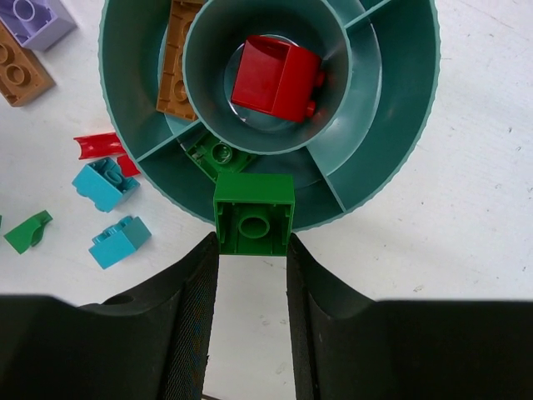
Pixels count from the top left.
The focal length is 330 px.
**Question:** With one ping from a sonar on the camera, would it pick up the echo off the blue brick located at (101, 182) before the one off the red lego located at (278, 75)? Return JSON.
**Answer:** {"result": "no"}

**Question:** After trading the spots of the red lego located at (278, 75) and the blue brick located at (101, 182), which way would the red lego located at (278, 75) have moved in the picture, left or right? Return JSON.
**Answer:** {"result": "left"}

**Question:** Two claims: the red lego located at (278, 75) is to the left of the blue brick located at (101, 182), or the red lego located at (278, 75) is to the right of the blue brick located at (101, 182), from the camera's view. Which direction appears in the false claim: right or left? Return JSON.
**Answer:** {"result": "left"}

